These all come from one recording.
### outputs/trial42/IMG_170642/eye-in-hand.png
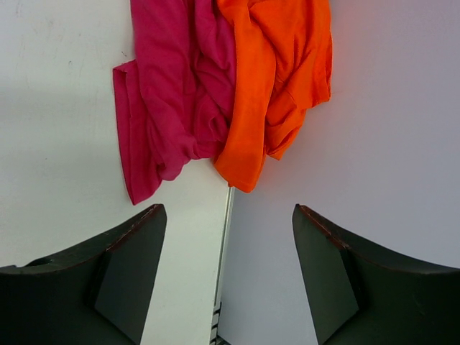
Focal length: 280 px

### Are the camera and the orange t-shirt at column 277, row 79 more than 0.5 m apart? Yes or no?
No.

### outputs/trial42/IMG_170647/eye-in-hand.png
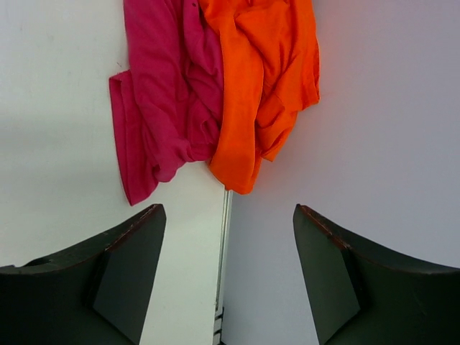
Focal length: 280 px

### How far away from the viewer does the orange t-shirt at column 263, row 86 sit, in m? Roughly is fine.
About 0.37 m.

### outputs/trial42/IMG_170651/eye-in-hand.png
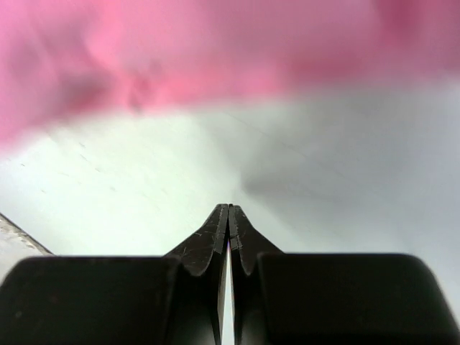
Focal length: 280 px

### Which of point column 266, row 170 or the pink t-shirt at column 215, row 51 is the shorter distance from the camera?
The pink t-shirt at column 215, row 51.

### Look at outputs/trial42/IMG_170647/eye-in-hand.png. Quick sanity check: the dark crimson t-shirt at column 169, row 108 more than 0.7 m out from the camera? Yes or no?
No.

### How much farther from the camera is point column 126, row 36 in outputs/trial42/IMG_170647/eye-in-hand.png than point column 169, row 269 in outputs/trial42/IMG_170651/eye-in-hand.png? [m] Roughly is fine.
0.28 m.

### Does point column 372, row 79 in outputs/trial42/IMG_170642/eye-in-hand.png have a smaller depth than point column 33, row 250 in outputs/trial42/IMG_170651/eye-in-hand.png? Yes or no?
No.

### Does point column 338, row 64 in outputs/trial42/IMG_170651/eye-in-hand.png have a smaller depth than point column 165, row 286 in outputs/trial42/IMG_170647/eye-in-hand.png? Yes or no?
Yes.

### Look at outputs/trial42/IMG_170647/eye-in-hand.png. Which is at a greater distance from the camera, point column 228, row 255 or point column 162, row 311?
Point column 228, row 255.

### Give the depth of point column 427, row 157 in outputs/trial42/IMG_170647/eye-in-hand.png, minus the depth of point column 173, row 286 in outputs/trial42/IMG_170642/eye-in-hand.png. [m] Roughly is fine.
-0.07 m.

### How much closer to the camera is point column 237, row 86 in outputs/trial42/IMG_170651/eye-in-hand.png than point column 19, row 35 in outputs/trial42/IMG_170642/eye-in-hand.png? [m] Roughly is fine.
0.09 m.

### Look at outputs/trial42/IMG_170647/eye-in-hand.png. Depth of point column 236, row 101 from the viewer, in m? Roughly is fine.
About 0.33 m.

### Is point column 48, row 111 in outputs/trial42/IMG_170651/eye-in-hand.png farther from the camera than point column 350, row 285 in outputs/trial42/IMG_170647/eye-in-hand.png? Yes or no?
Yes.

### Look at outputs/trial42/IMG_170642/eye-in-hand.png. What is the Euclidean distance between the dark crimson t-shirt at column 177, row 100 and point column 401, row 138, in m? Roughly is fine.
About 0.27 m.

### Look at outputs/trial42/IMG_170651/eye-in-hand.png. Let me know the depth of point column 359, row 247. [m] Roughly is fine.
About 0.17 m.

